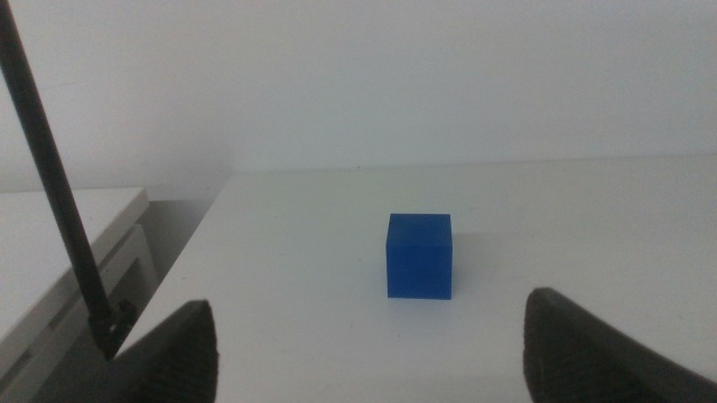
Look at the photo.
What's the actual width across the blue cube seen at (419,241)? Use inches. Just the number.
2.0
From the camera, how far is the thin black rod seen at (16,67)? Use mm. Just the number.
376
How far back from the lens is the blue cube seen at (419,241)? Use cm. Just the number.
38.9
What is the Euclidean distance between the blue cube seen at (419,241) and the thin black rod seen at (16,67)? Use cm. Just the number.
32.7
